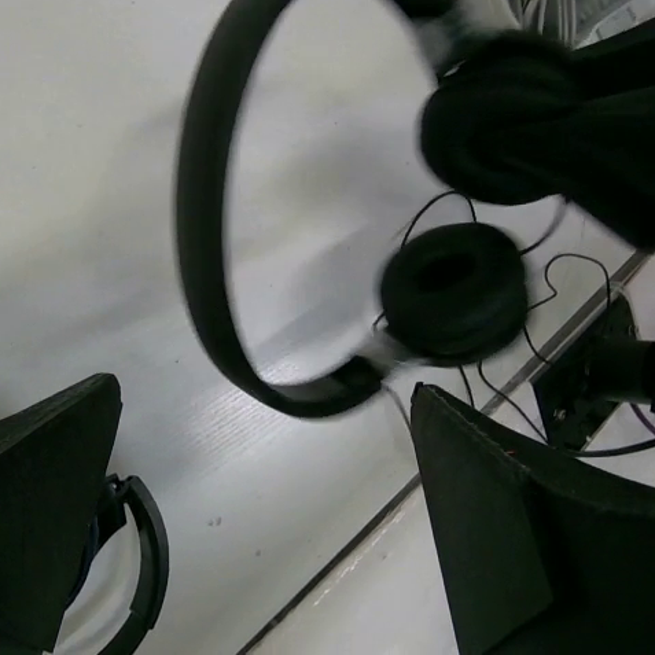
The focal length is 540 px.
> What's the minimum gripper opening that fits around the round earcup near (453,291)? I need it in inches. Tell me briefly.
The round earcup near (453,291) measures 2.4 in across.
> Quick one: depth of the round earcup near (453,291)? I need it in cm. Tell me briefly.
The round earcup near (453,291) has a depth from the camera of 23.0 cm.
